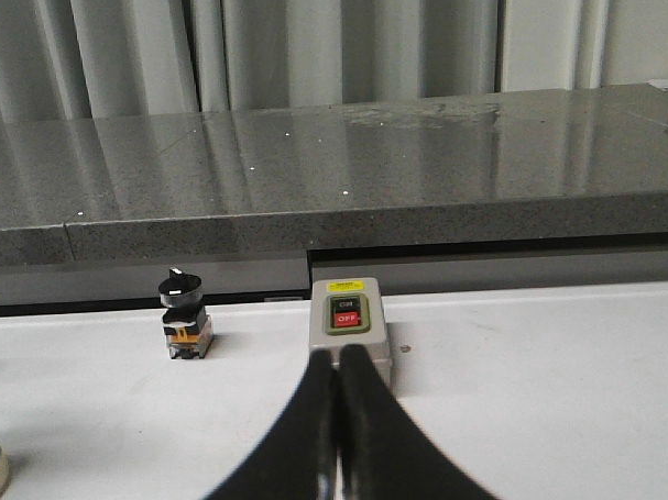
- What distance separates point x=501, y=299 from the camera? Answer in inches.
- approx. 20.6 inches
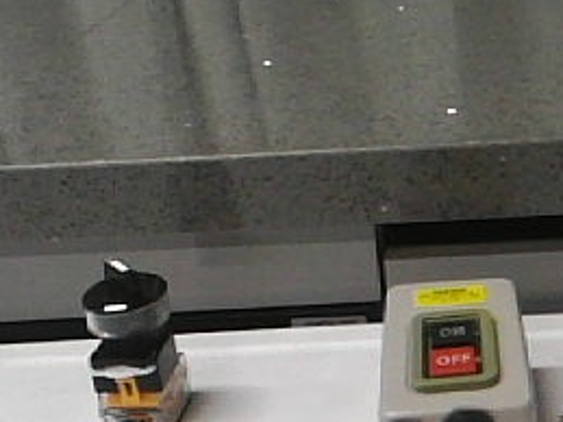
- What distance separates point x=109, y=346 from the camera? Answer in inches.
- approx. 18.1 inches
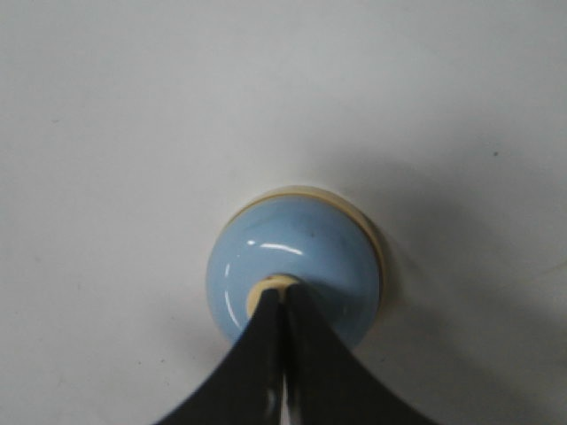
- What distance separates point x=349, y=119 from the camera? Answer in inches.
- approx. 6.3 inches
